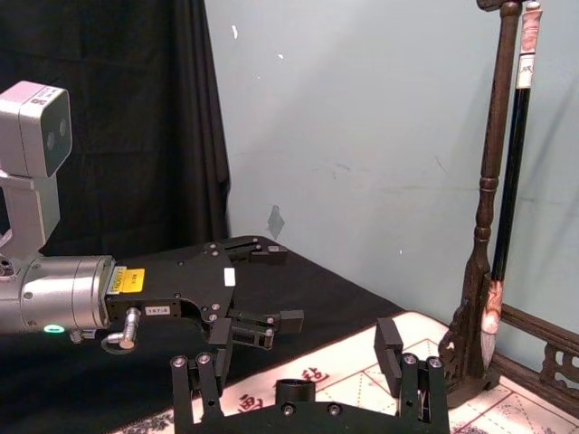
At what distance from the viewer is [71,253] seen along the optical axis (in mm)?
767

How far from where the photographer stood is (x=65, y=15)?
2.292 ft

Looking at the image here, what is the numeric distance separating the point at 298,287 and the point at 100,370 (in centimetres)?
28.9

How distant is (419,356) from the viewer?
1.274 feet

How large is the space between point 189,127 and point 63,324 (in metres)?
0.689

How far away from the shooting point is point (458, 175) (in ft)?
1.338

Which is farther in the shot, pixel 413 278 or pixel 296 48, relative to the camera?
pixel 296 48

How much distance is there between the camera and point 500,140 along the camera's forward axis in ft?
0.865

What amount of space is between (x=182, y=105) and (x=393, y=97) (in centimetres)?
57.4

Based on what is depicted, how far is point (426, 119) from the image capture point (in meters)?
0.431

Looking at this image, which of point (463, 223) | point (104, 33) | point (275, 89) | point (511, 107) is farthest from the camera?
point (104, 33)

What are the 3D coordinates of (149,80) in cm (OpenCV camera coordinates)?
(-32.2, -32.0, 82.9)

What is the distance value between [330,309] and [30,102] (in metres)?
0.412

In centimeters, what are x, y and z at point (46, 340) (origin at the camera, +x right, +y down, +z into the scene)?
(-30.2, 15.5, 44.2)

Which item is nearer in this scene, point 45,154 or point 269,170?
point 45,154

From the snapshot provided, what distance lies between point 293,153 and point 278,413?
603 millimetres

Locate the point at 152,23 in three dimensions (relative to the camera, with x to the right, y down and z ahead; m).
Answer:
(-0.311, -0.448, 0.814)

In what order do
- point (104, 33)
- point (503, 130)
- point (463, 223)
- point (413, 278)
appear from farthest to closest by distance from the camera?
1. point (104, 33)
2. point (413, 278)
3. point (463, 223)
4. point (503, 130)

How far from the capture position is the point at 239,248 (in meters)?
0.333

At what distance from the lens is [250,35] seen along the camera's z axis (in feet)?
2.416

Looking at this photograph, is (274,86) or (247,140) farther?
(247,140)

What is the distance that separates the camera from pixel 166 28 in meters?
0.838

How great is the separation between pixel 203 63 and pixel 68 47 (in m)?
0.286
